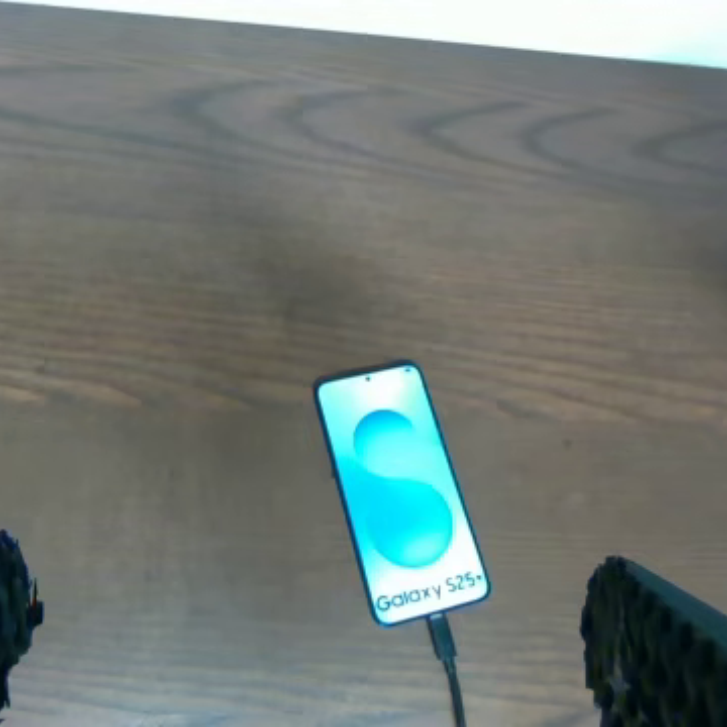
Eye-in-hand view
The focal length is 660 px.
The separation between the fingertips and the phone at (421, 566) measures 0.33 meters.
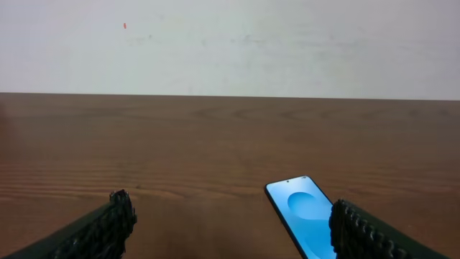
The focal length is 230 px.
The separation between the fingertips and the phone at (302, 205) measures 0.24 meters.
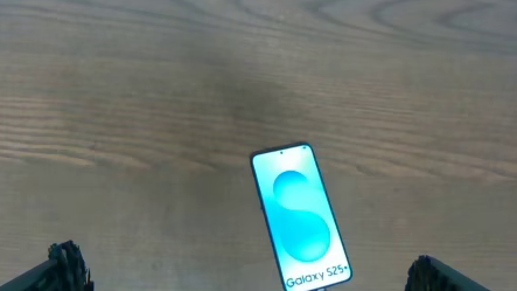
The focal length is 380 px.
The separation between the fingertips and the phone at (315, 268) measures 0.33 meters.
